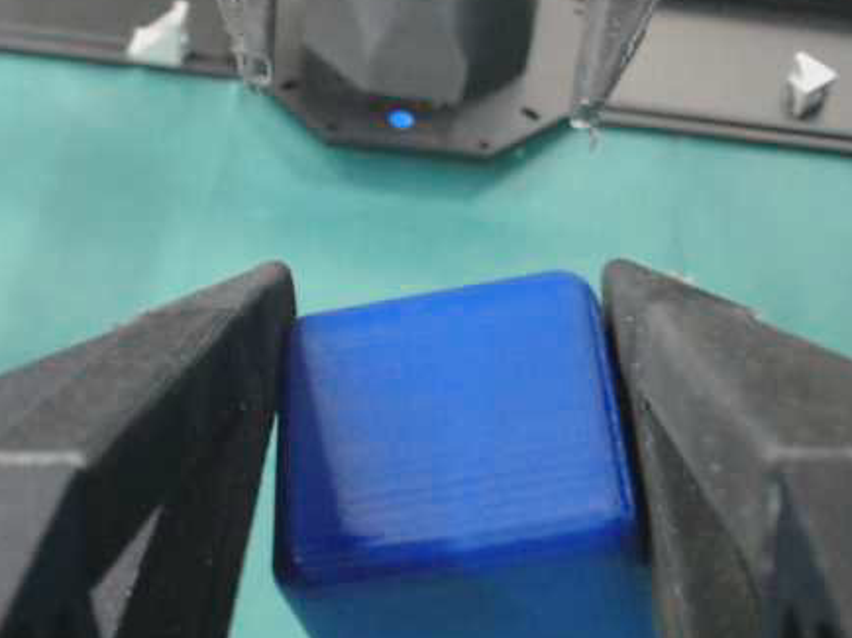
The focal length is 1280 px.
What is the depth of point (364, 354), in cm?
14.6
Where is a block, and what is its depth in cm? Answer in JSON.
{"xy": [460, 534], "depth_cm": 13.1}
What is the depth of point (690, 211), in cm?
63.8
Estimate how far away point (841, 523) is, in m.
0.08
